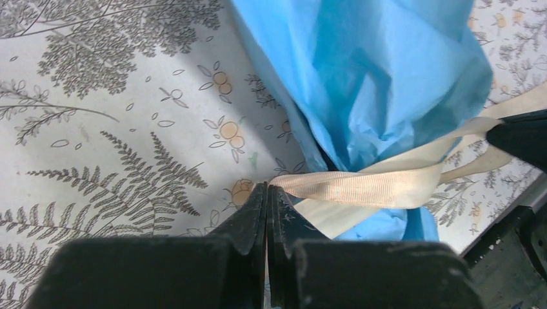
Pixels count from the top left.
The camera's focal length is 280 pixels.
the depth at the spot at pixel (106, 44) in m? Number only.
0.171
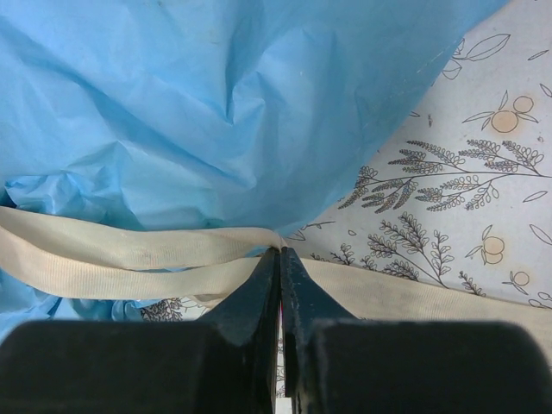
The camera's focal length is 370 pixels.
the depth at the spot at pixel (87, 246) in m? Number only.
0.153
